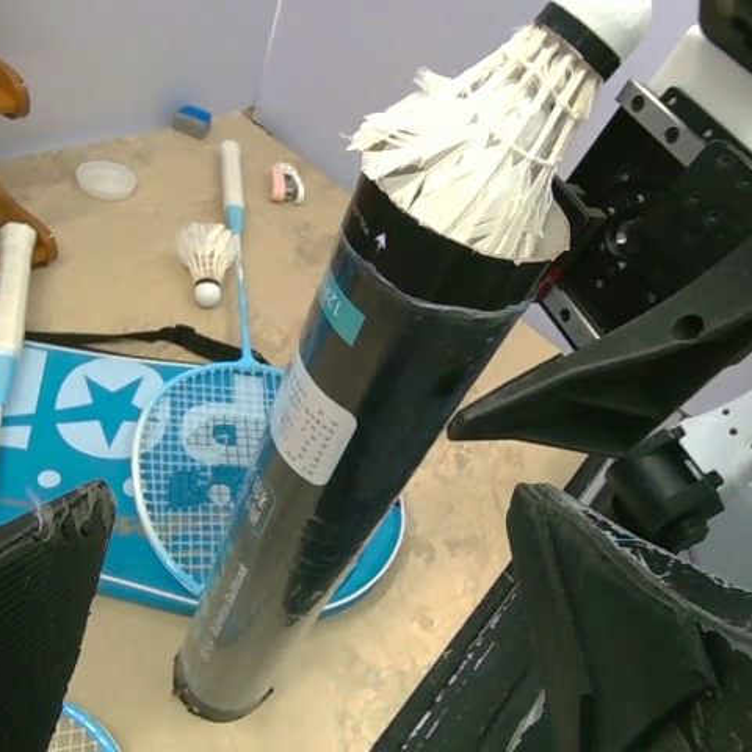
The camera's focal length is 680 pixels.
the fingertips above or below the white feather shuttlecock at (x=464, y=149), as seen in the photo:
Below.
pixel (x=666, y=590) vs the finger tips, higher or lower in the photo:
Lower.
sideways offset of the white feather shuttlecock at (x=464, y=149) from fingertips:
Right: 3.6 cm.
